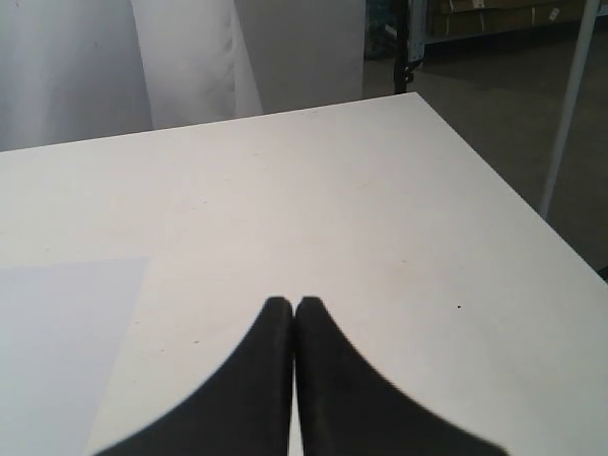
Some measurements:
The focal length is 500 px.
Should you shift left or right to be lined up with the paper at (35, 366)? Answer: left
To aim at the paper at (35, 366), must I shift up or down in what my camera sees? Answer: down
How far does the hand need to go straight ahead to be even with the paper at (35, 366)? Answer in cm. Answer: 18.8
